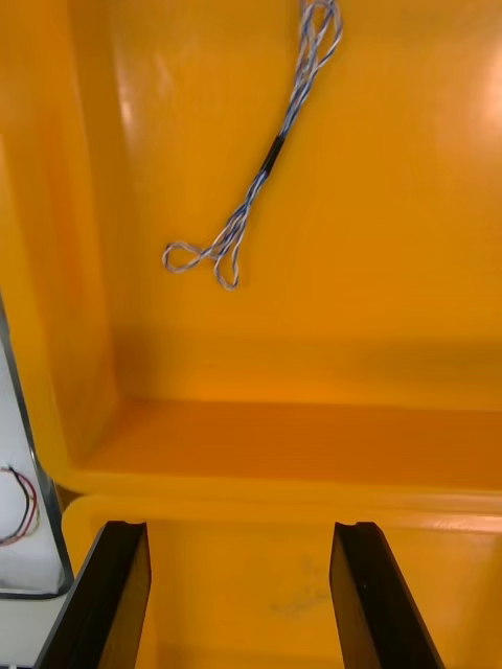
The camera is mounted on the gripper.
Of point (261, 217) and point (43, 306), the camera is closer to point (43, 306).
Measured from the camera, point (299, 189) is 8.4 inches away.
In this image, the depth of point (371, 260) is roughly 8.8 inches.
